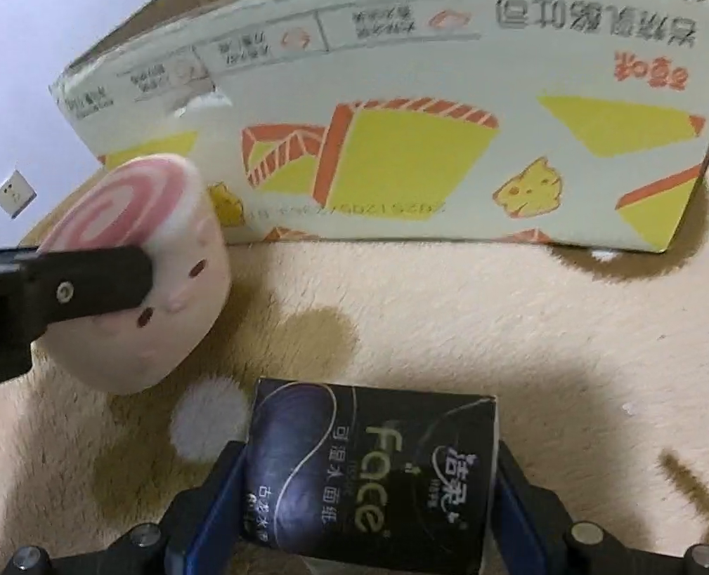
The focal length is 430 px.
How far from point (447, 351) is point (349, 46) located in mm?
103

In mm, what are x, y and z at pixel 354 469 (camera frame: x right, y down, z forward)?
(0, 43, 97)

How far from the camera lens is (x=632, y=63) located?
0.09 m

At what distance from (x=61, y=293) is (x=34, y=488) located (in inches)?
4.86

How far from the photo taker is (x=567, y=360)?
0.13 metres

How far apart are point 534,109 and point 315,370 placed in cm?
11.4

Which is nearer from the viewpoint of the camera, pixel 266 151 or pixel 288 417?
pixel 288 417

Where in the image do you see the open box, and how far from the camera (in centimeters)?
(402, 81), 11.6 centimeters

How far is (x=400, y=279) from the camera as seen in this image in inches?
6.69

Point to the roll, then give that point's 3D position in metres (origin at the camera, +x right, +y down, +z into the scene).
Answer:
(164, 307), at (-0.060, 0.005, 0.128)

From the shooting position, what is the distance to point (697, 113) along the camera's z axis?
0.09 metres

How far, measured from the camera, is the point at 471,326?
0.494 ft

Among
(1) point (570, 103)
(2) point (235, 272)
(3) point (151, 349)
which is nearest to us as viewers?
(1) point (570, 103)

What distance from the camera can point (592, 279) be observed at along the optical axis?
0.15 metres

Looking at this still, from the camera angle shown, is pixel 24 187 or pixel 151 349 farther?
pixel 24 187

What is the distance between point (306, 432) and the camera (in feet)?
0.34

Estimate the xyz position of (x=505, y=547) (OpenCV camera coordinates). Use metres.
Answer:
(0.035, 0.058, 0.081)

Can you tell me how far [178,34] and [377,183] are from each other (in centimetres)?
8.7

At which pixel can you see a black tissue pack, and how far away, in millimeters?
(373, 468), 97 millimeters

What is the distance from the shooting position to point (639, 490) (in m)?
0.10
